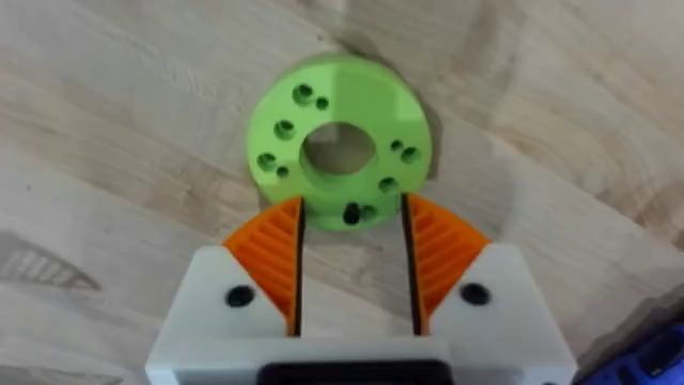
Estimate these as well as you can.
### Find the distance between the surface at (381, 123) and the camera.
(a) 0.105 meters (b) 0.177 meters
(b) 0.177 meters

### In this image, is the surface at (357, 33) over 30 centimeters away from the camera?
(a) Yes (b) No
(b) No

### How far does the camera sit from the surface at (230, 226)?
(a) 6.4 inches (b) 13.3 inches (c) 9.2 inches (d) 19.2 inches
(c) 9.2 inches

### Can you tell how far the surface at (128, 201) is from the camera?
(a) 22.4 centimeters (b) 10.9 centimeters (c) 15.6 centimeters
(a) 22.4 centimeters

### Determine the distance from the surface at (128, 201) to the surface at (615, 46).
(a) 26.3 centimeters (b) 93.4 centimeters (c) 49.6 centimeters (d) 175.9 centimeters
(a) 26.3 centimeters

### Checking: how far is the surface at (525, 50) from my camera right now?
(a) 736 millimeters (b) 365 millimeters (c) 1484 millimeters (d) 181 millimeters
(d) 181 millimeters

